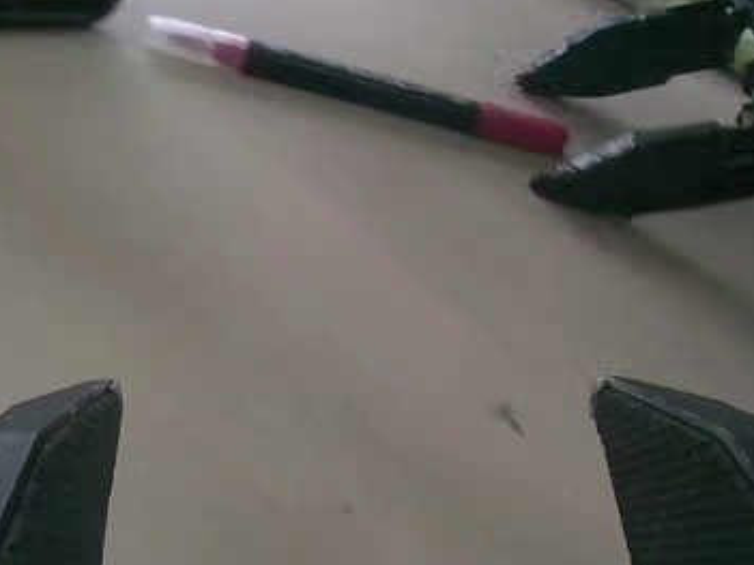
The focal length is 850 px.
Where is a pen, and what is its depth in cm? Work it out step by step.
Pixel: (218, 48)
Edges: (150, 30), (566, 141)
Size in the image = √((566 - 150)² + (141 - 30)²) = 431 px
Real size ≈ 14.1 cm
Depth = focal length · real size / size in the image = 850 · 14.1 / 431 = 27.8 cm
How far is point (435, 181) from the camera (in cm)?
25.9
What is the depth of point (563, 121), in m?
0.303
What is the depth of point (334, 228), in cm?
23.1
